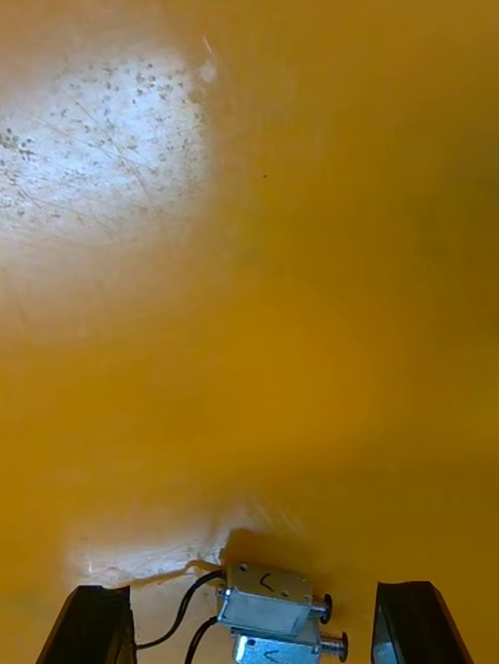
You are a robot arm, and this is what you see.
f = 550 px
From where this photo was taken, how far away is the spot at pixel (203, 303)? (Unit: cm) 11.8
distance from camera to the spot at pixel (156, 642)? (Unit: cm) 14.3
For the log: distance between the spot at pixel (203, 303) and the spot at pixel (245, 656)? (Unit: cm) 8.7
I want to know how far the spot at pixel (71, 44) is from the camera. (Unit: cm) 10.6
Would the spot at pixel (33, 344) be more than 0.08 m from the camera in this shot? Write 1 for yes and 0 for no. 1
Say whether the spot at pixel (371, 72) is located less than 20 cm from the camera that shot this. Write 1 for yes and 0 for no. 1
